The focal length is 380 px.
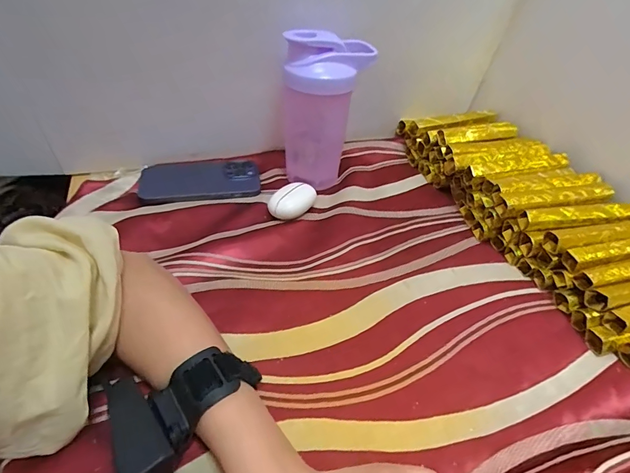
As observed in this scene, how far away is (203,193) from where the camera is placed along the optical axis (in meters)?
0.456

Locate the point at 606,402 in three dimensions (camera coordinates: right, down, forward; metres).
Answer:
(0.238, 0.135, 0.307)

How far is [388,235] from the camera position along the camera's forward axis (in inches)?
17.28

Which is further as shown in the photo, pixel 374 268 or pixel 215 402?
pixel 374 268

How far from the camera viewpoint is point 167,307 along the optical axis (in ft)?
0.939

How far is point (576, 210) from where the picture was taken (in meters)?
0.403

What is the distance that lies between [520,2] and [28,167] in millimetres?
683

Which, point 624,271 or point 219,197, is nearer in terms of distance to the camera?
point 624,271

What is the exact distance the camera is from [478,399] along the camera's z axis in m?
0.300

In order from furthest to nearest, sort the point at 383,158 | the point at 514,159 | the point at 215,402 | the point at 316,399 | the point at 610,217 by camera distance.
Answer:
the point at 383,158 → the point at 514,159 → the point at 610,217 → the point at 316,399 → the point at 215,402

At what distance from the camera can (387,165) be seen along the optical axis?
558 mm

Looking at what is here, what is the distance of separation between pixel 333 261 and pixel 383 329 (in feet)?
0.296

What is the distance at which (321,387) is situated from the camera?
0.988ft

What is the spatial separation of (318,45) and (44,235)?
0.996ft

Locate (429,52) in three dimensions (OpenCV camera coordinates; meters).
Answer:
(0.162, -0.260, 0.531)

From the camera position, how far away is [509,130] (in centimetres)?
52.1

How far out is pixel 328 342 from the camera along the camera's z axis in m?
0.331

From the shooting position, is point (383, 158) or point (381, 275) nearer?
point (381, 275)

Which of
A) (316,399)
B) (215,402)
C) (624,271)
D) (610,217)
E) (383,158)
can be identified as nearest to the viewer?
(215,402)

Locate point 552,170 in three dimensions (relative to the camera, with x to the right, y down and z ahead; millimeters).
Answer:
(285, -79, 452)

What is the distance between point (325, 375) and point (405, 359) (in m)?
0.071

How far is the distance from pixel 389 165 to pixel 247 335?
1.127 ft

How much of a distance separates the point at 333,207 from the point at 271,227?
3.35 inches
